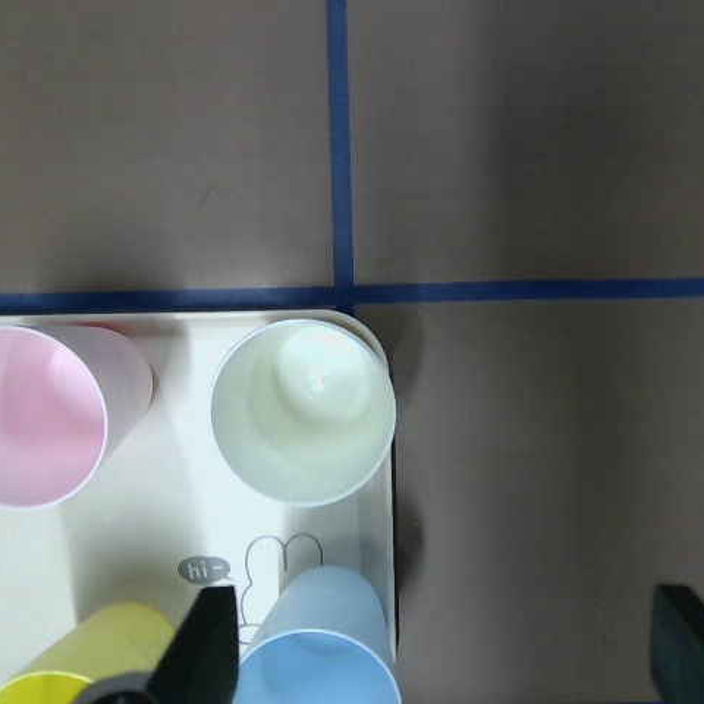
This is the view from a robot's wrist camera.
Input: Report the yellow cup at [125, 637]'s offset above or below the gripper's aim line in the end effector's frame. Answer in a sentence.
Output: Jog 0.099 metres down.
Input: Tell me the distance between the camera and the light blue cup at [321, 646]. Tell me briefly.
Output: 0.340 metres, roughly.
Input: how far to strafe and how far to raise or lower to aim at the light blue cup at [321, 646]
Answer in a sentence.
Output: Adjust 0.051 metres to the left and 0.107 metres down.
Input: Looking at this frame, should the TCP go left to align with the yellow cup at [125, 637]? Yes or no?
Output: yes
Input: The yellow cup at [125, 637]: still ahead of the fingertips after they advance 0.3 metres in the direction they face? Yes or no?
Output: no
